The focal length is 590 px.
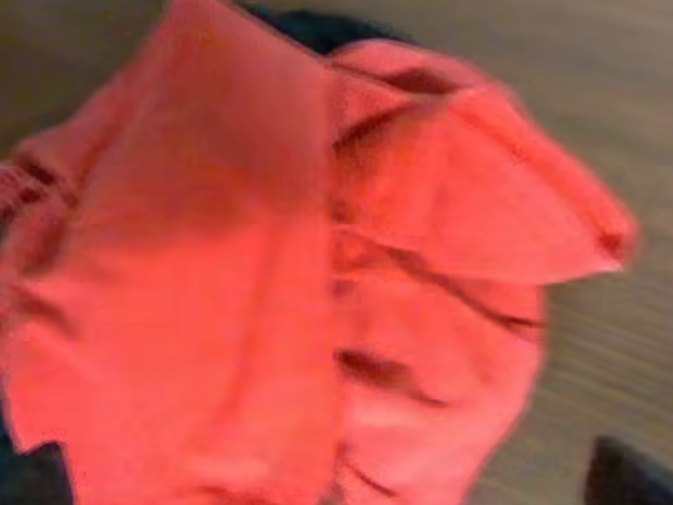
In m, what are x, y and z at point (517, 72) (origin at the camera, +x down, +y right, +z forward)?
(-0.101, 0.101, 0.334)

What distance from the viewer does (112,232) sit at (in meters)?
0.236

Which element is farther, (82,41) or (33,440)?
(82,41)

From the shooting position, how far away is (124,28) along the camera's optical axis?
367mm

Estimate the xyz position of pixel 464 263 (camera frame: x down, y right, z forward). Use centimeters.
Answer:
(0.5, 5.4, 25.0)

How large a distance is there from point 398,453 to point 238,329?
3.22 inches

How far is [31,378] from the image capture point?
23.9 cm

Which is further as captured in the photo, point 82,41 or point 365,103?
point 82,41

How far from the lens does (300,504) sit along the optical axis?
0.768 feet

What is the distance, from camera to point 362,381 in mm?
234

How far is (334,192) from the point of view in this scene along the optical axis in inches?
9.35

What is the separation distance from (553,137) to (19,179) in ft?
0.919

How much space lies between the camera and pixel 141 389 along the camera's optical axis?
23.0cm

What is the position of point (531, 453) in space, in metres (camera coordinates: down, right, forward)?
(0.094, 0.092, 0.277)

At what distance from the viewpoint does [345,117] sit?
251 mm

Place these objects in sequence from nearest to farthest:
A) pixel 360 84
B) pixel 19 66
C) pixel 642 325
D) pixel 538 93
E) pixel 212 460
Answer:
pixel 212 460, pixel 360 84, pixel 642 325, pixel 538 93, pixel 19 66

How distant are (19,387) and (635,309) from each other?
0.284m

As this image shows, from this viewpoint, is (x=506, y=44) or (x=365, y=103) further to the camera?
(x=506, y=44)

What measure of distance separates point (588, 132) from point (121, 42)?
27.9cm

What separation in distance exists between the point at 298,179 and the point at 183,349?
80 millimetres

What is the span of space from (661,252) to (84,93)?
33.4 centimetres

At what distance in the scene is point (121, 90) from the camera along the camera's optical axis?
316 millimetres

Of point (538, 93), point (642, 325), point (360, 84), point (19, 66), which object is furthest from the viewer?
point (19, 66)
